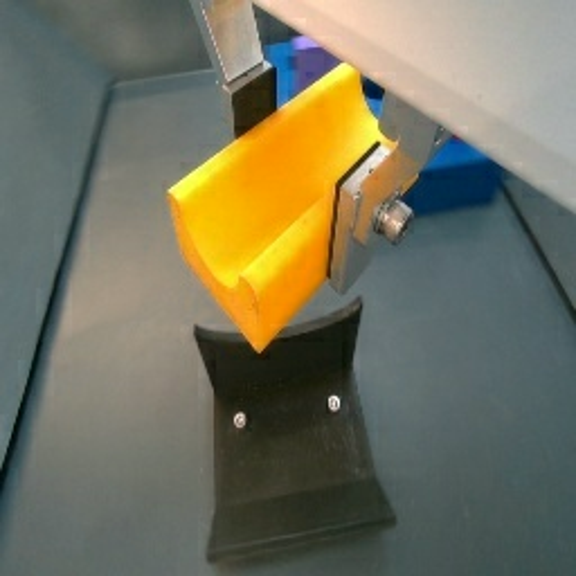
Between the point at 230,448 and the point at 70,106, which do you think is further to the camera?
the point at 70,106

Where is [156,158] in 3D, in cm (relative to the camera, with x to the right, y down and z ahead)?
(-16.3, -12.6, 45.4)

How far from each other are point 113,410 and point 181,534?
0.331 ft

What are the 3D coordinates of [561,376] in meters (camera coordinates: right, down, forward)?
(0.234, 0.056, 0.291)

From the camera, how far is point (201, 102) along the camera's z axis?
0.51 meters

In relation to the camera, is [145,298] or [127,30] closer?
[145,298]

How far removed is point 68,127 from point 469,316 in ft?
1.63

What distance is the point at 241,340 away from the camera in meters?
0.25

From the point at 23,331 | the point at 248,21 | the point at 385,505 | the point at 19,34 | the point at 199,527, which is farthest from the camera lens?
the point at 19,34

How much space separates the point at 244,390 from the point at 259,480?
0.186ft

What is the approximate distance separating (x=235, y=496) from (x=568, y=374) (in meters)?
0.28

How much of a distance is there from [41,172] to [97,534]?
307 mm

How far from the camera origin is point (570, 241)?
32.8 cm

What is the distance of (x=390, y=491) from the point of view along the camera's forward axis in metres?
0.26

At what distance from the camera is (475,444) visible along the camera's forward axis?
0.888 ft

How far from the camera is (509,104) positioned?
60 mm

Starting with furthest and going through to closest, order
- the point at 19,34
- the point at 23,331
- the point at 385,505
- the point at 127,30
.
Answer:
1. the point at 127,30
2. the point at 19,34
3. the point at 23,331
4. the point at 385,505

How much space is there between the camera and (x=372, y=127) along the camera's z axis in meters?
0.16

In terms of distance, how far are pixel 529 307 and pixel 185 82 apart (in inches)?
19.77

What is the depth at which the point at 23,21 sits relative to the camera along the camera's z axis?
0.47m

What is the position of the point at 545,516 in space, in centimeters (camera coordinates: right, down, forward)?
(18.6, 12.1, 24.5)

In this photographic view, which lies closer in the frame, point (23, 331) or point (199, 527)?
point (199, 527)

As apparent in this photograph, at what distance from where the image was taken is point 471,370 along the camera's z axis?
11.76 inches
